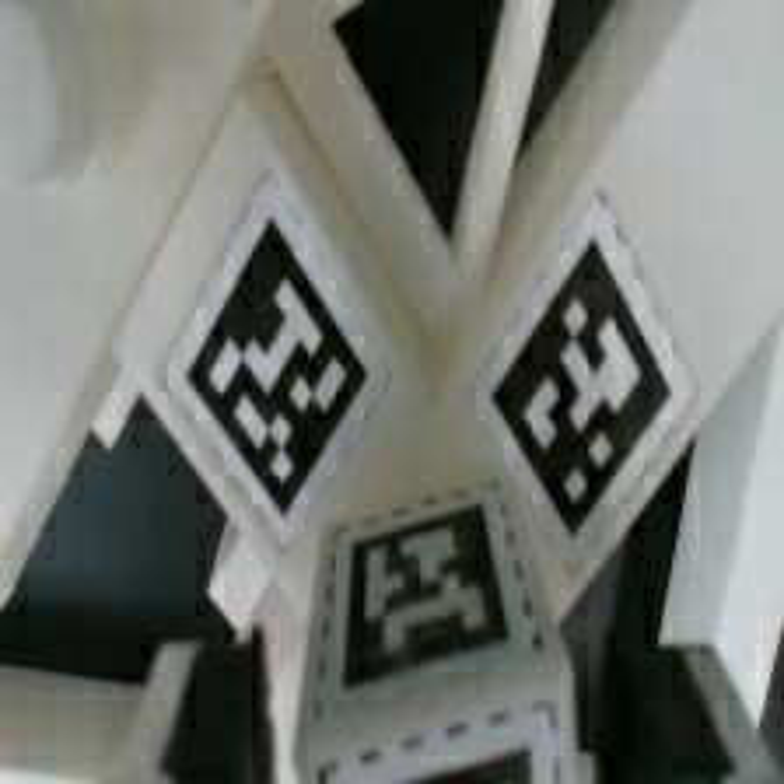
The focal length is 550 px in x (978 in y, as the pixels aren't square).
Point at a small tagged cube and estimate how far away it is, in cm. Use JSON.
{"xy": [435, 652], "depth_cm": 6.5}
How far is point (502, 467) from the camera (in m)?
0.088
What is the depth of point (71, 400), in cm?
8.4
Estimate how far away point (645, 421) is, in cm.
8.6
